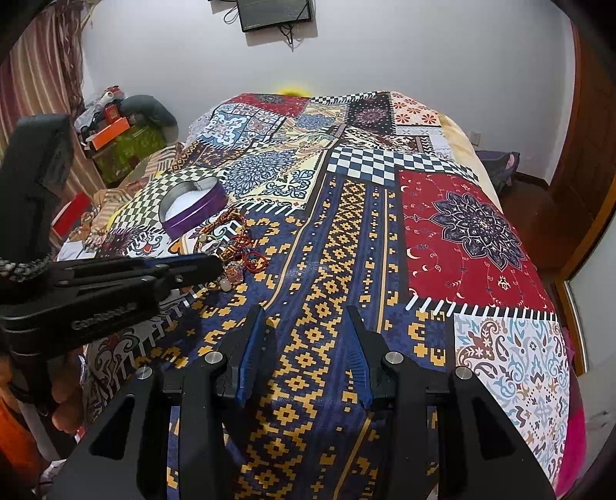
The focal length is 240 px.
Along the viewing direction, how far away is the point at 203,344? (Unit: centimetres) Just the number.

12.1

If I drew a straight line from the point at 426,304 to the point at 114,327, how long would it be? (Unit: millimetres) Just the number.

173

